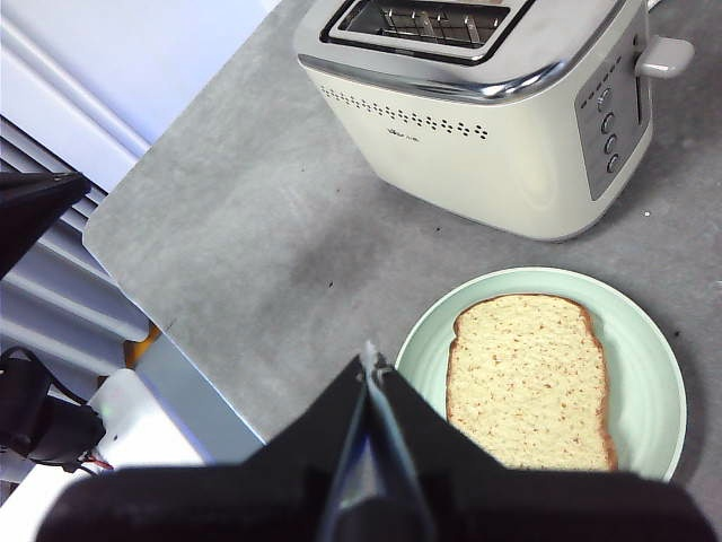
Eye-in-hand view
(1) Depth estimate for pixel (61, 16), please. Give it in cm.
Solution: 112.7 cm.
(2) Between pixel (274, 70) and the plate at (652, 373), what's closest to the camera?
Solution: The plate at (652, 373).
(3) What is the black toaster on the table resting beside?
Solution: The toaster is cream-coloured, not black; it is beside a plate.
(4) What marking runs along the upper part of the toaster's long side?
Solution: A band of small dark dots runs along the upper part of that side.
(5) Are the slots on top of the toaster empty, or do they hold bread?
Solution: They appear empty.
